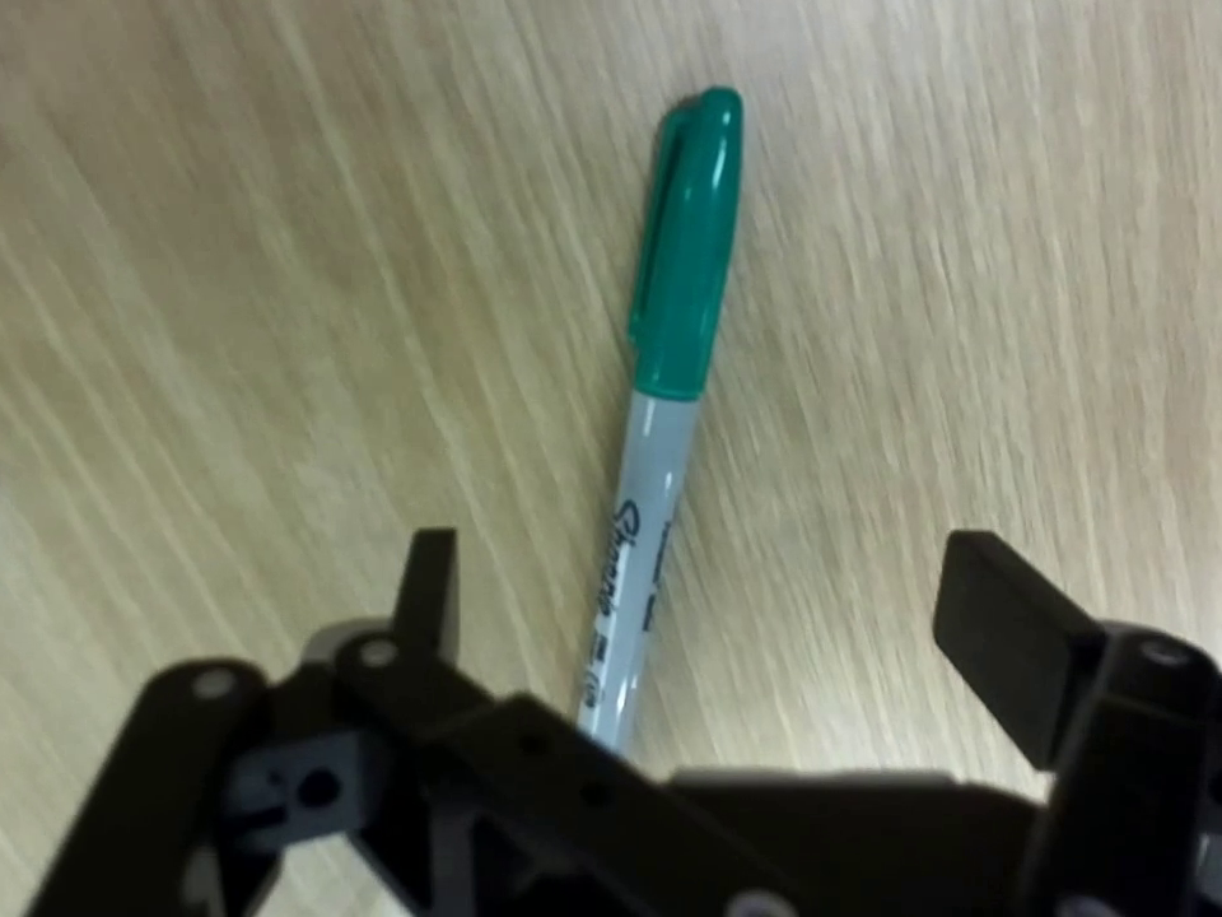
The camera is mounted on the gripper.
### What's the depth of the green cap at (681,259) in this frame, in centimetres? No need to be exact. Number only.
16

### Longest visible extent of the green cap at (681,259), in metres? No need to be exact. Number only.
0.05

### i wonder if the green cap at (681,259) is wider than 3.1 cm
nope

